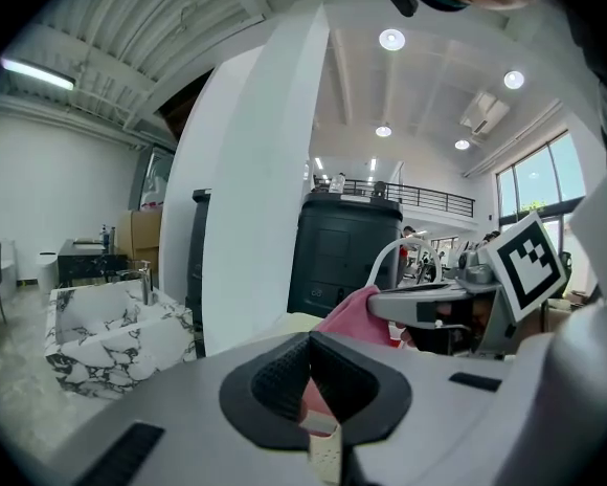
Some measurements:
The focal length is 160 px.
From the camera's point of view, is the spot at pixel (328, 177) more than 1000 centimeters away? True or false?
false
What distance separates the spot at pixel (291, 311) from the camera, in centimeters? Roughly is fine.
76 centimeters
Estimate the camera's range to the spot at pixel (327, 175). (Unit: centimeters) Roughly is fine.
626 centimeters
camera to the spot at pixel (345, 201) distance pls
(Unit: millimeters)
672 millimeters
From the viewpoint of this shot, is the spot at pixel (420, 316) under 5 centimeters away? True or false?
false
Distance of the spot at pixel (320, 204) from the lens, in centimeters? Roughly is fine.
75 centimeters
